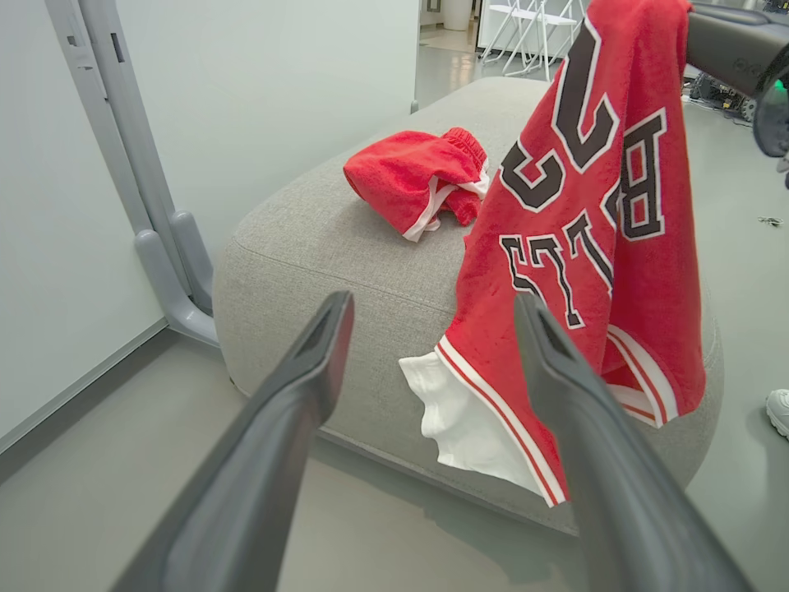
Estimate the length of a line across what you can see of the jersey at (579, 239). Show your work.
Physical size ≈ 14.2 cm
Endpoints: (486, 192), (701, 301)
Size in pixels = √((701 - 486)² + (301 - 192)²) = 241 px
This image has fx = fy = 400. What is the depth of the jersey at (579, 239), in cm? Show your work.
Distance = focal length × physical size / size in pixels = 400 × 14.2 / 241 = 23.6 cm
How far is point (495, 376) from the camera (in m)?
0.309
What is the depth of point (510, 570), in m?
0.487
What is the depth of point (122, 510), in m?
0.501
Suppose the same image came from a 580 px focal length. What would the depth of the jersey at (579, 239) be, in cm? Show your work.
Distance = focal length × physical size / size in pixels = 580 × 14.2 / 241 = 34.2 cm
